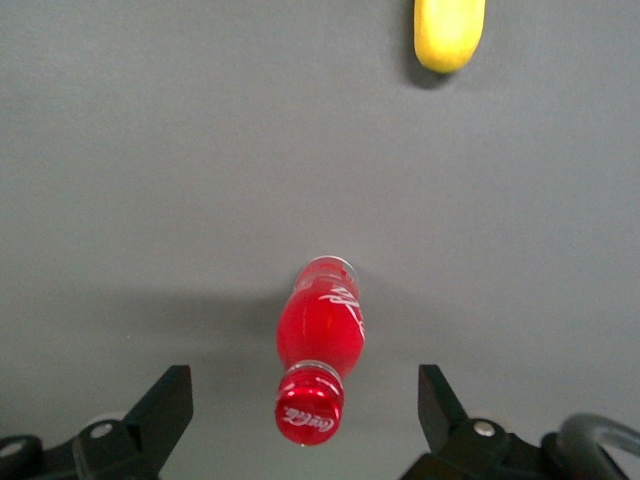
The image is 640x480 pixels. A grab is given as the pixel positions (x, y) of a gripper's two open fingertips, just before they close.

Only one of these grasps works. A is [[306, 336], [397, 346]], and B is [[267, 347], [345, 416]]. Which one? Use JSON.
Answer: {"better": "B", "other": "finger_hits_object"}

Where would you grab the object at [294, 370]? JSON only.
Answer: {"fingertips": [[269, 350], [360, 382]]}

